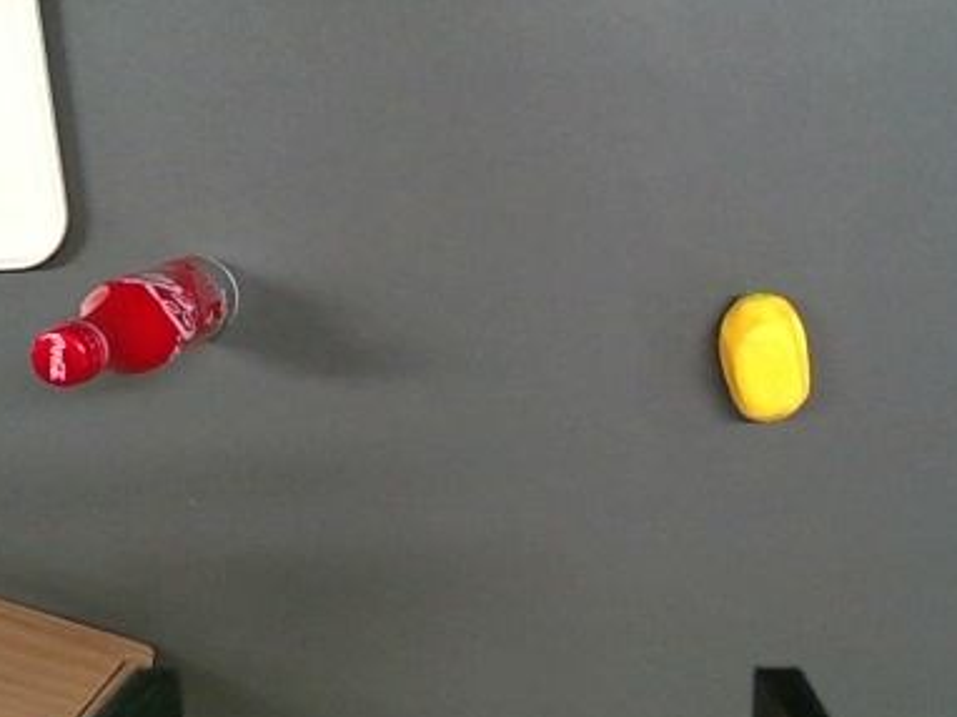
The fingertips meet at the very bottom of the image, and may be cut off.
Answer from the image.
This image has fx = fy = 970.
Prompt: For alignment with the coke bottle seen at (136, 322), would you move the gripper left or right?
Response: Left, that's it.

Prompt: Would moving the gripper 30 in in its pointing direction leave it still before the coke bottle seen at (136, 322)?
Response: no

